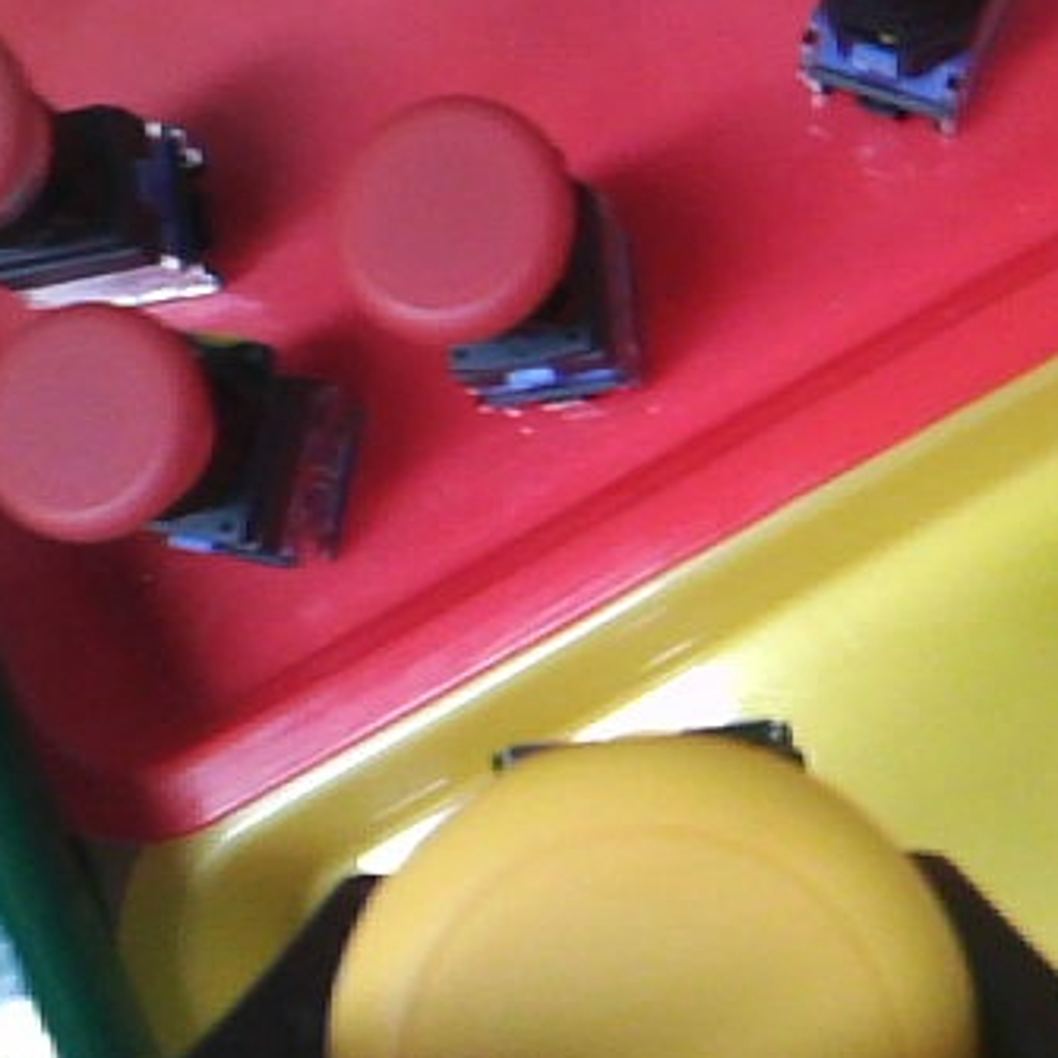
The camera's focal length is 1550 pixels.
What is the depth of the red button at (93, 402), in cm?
23.8
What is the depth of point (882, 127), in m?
0.30
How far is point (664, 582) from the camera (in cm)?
27.1
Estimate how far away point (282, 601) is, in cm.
31.3
